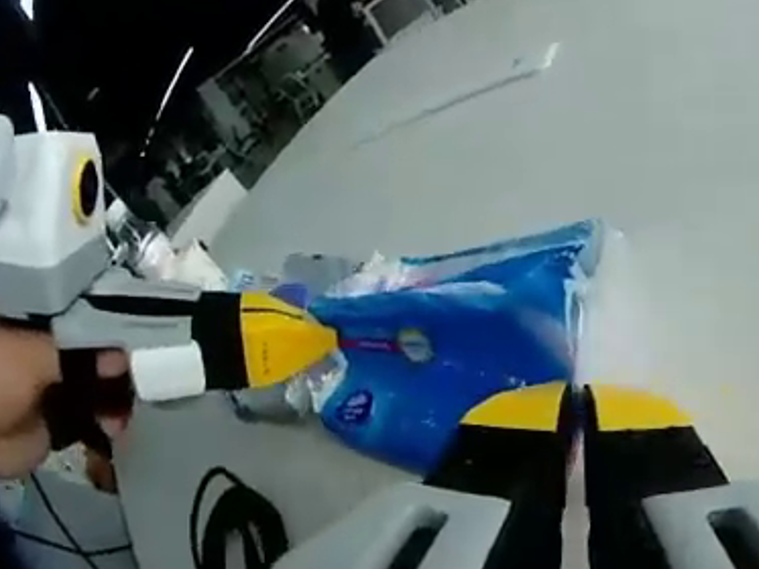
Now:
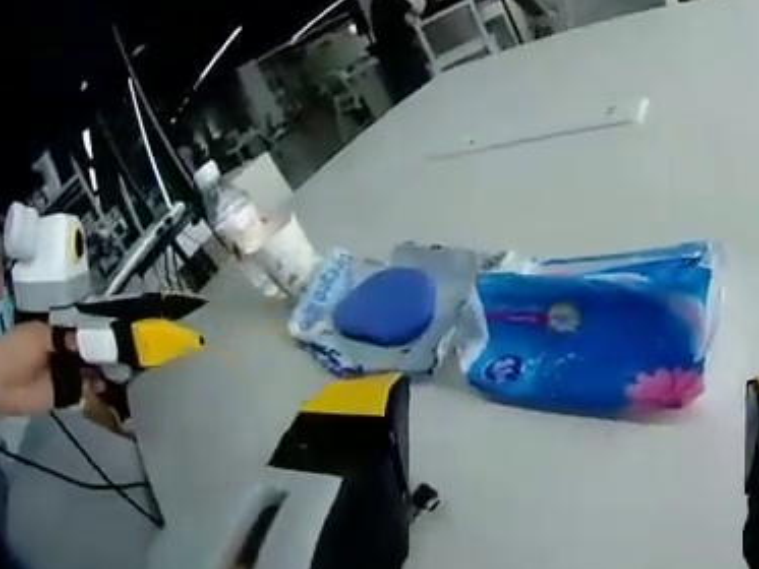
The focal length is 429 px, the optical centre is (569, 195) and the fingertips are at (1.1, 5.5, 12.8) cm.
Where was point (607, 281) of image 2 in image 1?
[452, 295]
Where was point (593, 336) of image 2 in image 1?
[447, 363]
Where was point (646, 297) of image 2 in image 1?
[493, 314]
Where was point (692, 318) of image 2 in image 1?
[548, 334]
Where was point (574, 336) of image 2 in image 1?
[429, 364]
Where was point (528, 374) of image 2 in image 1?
[378, 415]
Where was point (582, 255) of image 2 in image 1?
[464, 247]
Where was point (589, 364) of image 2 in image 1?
[442, 397]
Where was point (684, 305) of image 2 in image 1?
[536, 322]
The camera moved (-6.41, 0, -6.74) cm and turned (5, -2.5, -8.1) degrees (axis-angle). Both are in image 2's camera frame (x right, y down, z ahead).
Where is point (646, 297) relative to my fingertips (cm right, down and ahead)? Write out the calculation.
Match in image 1: (493, 314)
Lens distortion: small
Corrected for the turn = (493, 314) rotated by (-5, 2.5, 8.1) degrees = (491, 343)
Shift in x = 491 - 646 = -155 px
Pixels from centre = 491 - 569 = -78 px
Depth = (focal length * move right - pixels from centre * move ahead) / shift = (429 * (-6.41) - (-78) * (-6.74)) / (-155) = (-2749.89 - 525.72) / (-155) = -3275.61 / (-155) = 21.1 cm
Right of the camera ~ 3.9 cm
Down from the camera ~ 5.2 cm
Offset = (right, down, depth) - fingertips = (3.9, 5.2, 21.1) - (1.1, 5.5, 12.8) = (2.8, -0.3, 8.3) cm
If I closed now, would that point be between the fingertips? no
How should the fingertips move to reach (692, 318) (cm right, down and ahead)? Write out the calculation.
Match in image 1: (548, 334)
Lens distortion: small
Corrected for the turn = (548, 334) rotated by (-5, 2.5, 8.1) degrees = (544, 373)
Shift in x = 544 - 692 = -148 px
Pixels from centre = 544 - 569 = -25 px
Depth = (focal length * move right - pixels from centre * move ahead) / shift = (429 * (-6.41) - (-25) * (-6.74)) / (-148) = (-2749.89 - 168.5) / (-148) = -2918.39 / (-148) = 19.7 cm
Right of the camera ~ 6.0 cm
Down from the camera ~ 6.0 cm
Offset = (right, down, depth) - fingertips = (6.0, 6.0, 19.7) - (1.1, 5.5, 12.8) = (4.9, 0.5, 6.9) cm
If I closed now, would that point be between the fingertips? no
